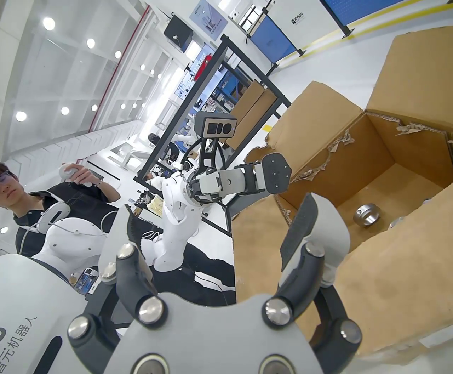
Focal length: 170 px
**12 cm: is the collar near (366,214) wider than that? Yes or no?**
no

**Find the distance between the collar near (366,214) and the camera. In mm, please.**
Somewhere near 331 mm.

